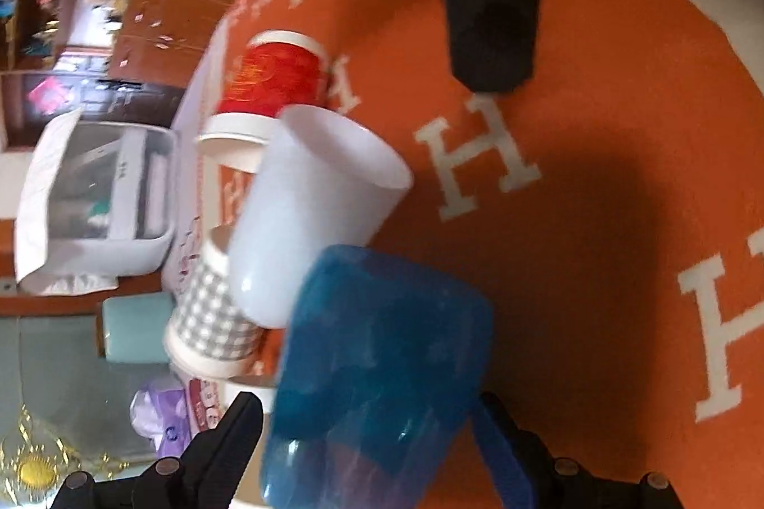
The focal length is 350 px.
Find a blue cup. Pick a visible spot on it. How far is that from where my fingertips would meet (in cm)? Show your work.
Where the fingertips would meet: pixel (367, 392), depth ≈ 13.1 cm
Blue cup: pixel (387, 345), depth ≈ 9.2 cm
Forward = object depth - fingertip depth = 9.2 - 13.1 = -3.9 cm
Right of the fingertips ≈ 0.5 cm
Down from the fingertips ≈ -2.3 cm
Total distance = sqrt(forward^2 + right^2 + down^2) = sqrt((-3.9)^2 + 0.5^2 + (-2.3)^2) = 4.6 cm
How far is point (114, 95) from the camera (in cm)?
193.3
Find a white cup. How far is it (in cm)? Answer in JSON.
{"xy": [327, 185], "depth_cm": 10.8}
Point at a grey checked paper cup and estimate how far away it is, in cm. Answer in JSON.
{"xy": [209, 340], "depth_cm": 19.8}
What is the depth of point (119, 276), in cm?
52.1
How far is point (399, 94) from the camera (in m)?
0.15
